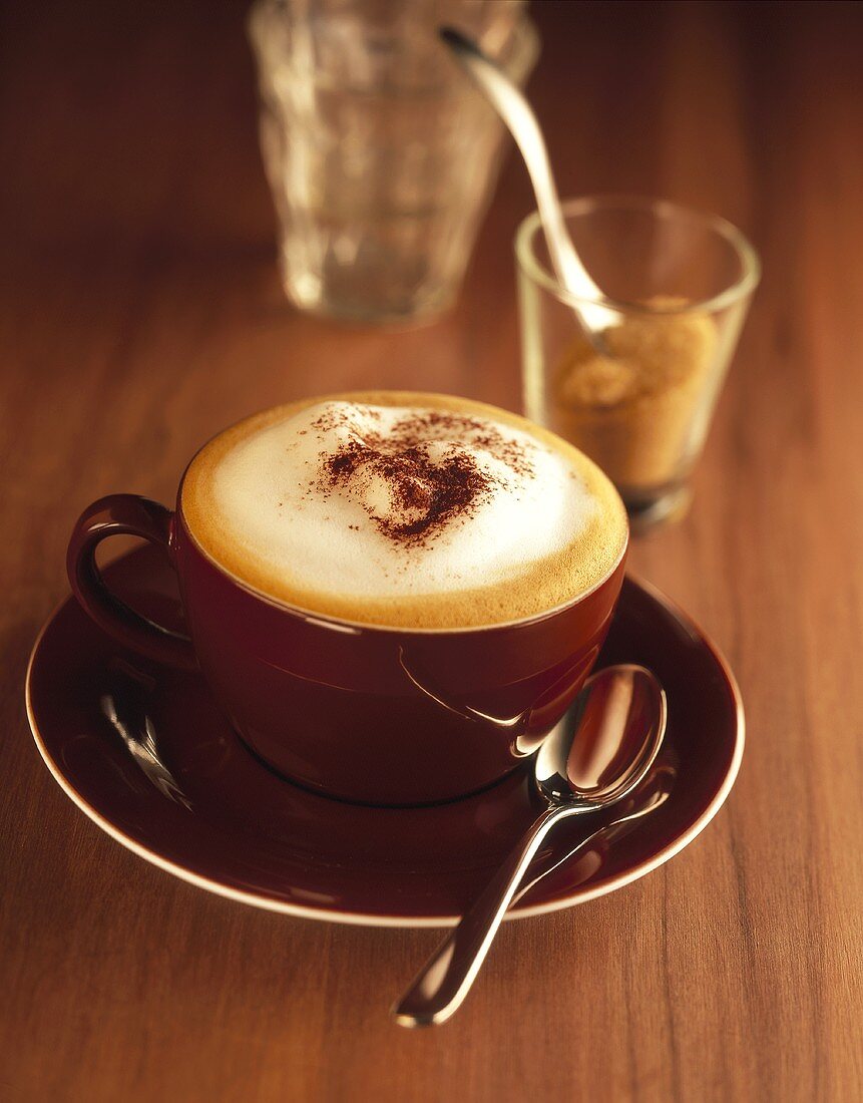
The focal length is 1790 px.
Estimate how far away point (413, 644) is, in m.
0.34
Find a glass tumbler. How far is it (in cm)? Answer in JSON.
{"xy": [638, 342], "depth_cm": 49.0}
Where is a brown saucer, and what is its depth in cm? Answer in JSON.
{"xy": [341, 845], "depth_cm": 36.5}
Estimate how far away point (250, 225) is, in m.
0.63
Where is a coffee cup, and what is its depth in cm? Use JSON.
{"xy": [367, 643], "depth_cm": 34.4}
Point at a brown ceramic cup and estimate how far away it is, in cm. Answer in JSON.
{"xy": [354, 673], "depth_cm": 34.8}
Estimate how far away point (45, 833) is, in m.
0.38
